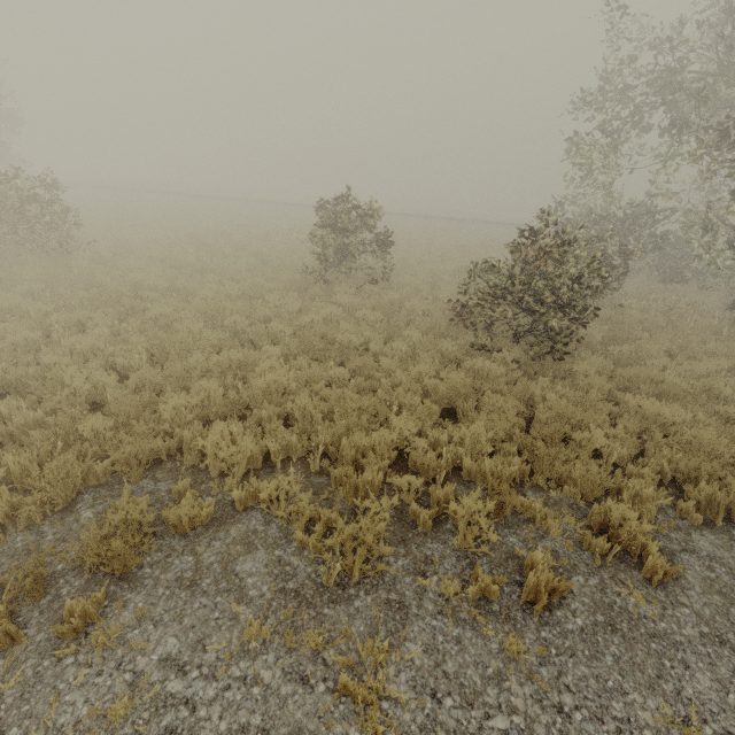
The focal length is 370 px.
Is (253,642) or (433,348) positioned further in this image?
(433,348)

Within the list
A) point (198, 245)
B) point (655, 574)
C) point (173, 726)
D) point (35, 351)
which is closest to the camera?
point (173, 726)

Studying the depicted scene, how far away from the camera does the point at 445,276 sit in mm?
14797

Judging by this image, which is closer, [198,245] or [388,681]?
[388,681]

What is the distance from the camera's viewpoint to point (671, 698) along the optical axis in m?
3.00

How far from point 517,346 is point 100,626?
8.52 metres

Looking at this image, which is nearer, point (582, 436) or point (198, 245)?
point (582, 436)

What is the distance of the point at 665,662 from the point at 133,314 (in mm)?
10978

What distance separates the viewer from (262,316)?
976 centimetres

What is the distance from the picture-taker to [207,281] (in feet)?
39.3

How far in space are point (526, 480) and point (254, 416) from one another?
4321 mm

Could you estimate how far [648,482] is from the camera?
487 cm

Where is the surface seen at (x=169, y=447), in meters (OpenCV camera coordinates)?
(-2.82, 1.14, 5.23)

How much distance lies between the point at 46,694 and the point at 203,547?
1416 mm

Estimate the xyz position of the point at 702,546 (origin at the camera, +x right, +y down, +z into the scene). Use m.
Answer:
(4.00, 2.13, 4.39)

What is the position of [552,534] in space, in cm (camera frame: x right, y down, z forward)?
(218, 196, 432)

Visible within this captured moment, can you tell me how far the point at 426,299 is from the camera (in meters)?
12.7

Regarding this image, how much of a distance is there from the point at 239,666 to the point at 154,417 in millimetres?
3926

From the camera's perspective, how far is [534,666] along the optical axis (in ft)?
10.2

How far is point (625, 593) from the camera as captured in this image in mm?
3775

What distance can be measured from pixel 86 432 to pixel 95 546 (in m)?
2.31

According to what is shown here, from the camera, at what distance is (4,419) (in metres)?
5.63

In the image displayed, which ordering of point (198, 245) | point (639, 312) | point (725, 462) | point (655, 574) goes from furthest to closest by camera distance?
point (198, 245) → point (639, 312) → point (725, 462) → point (655, 574)
